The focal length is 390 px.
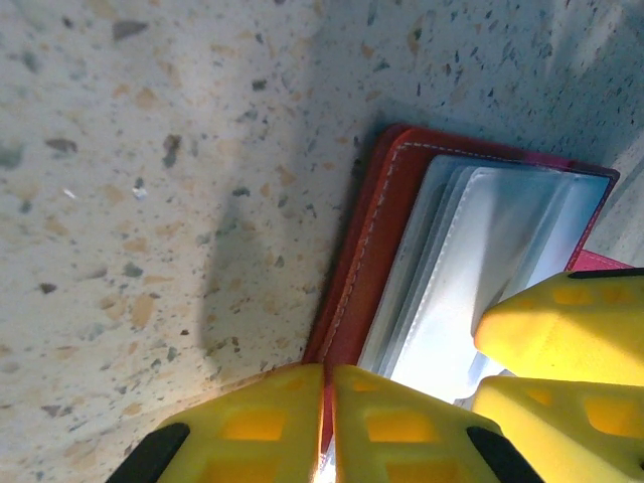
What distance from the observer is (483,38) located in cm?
8.2

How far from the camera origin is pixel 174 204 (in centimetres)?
5.5

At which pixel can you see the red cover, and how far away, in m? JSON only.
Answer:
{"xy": [367, 252], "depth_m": 0.081}

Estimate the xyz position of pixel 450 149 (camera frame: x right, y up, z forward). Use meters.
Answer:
(0.027, 0.019, 0.083)

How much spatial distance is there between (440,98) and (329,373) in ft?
0.218

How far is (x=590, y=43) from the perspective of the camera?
0.114 m

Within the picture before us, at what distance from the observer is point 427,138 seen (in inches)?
3.01

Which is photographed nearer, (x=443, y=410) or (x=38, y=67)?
(x=38, y=67)

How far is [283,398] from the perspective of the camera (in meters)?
0.072

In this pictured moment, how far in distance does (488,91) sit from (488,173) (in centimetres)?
2.0

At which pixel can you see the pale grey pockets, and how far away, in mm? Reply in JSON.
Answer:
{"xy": [473, 252], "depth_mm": 102}

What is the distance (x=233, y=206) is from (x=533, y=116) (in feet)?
0.310

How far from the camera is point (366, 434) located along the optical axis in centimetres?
6.1

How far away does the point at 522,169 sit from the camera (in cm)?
10.1

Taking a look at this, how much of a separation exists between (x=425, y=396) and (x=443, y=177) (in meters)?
0.044

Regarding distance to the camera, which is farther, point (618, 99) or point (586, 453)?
point (618, 99)

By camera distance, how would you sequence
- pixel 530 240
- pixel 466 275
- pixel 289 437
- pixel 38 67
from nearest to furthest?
pixel 38 67 < pixel 289 437 < pixel 466 275 < pixel 530 240

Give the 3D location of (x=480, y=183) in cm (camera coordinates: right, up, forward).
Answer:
(3.6, 1.3, 8.8)

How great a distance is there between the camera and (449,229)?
88mm
